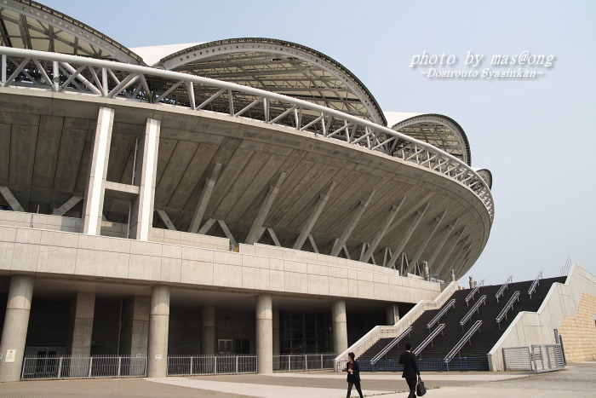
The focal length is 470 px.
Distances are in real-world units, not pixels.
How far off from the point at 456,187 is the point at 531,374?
22997 mm

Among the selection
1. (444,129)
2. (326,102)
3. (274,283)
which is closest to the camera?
(274,283)

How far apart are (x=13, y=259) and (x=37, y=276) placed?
4.43 ft

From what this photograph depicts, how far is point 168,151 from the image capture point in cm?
2712

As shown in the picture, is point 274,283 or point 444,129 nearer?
point 274,283

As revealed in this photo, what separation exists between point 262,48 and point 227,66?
4198 mm

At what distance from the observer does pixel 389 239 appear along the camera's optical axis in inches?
1633

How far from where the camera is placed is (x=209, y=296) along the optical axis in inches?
972

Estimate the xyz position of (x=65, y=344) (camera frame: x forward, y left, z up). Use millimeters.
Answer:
(25406, 12593, -7902)

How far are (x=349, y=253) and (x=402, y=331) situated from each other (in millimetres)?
13531

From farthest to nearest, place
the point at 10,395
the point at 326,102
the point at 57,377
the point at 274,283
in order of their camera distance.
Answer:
the point at 326,102 → the point at 274,283 → the point at 57,377 → the point at 10,395

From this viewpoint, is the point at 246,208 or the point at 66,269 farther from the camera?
the point at 246,208

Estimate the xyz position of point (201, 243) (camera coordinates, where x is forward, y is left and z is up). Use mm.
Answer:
(25797, 5326, -2440)

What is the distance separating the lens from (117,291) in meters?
22.7

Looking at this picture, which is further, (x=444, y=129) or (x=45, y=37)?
(x=444, y=129)

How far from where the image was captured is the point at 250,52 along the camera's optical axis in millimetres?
29031

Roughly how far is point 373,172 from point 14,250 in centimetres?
2197

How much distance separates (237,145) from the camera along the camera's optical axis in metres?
27.5

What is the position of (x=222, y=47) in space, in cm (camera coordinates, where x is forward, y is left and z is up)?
(2775, 447, 898)

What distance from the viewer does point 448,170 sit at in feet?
125

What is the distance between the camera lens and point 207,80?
84.1ft

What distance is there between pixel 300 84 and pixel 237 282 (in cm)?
1963

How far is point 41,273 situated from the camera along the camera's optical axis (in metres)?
18.9
